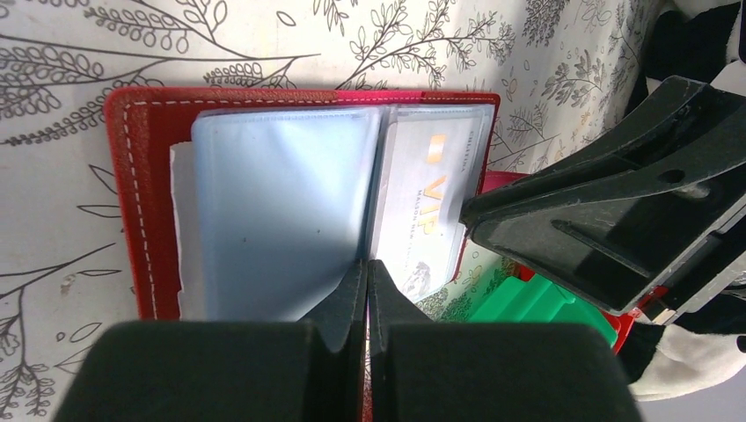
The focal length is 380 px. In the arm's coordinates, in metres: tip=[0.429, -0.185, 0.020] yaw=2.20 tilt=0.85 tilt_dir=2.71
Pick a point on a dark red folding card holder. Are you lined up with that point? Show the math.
Dark red folding card holder: pixel (151, 113)
Where the gripper would land if it went straight down: (356, 255)
Gap right in the picture ≈ -0.062 m
Gap up in the picture ≈ 0.068 m
Picture right, in the arm's axes = (cos(yaw), sin(yaw)) = (cos(2.20), sin(2.20)) = (-0.589, 0.808)
Picture up, in the arm's axes = (-sin(yaw), cos(yaw)) = (-0.808, -0.589)
Move = gap right × picture right + gap up × picture up = -0.062 × (-0.589, 0.808) + 0.068 × (-0.808, -0.589) = (-0.018, -0.090) m
Goal = tip + move = (0.429, -0.185) + (-0.018, -0.090) = (0.411, -0.275) m
Distance to move = √((-0.018)² + (-0.090)²) = 0.092 m
Lined up (within 0.02 m)? 0.092 ≥ 0.02, so no
